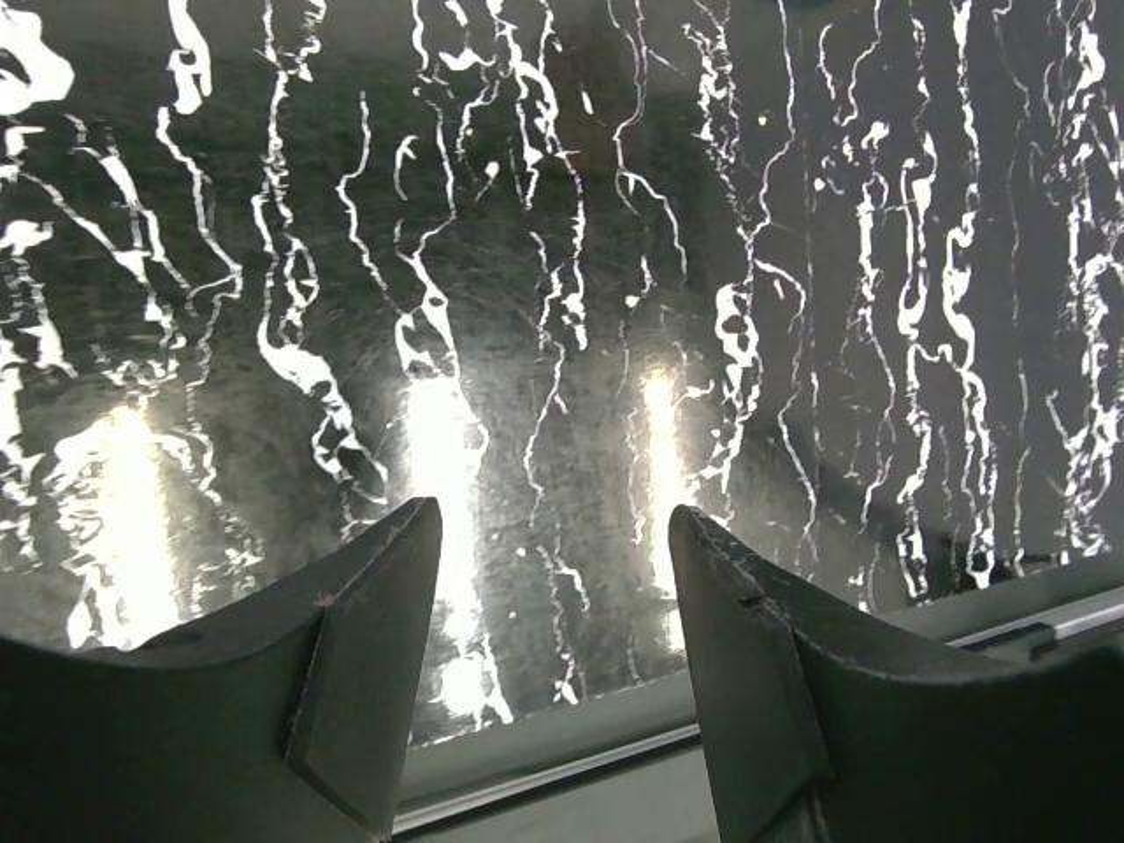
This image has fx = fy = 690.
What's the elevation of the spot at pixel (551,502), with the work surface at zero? 0.0 cm
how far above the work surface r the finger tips 16.5 cm
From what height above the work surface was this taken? 30.2 cm
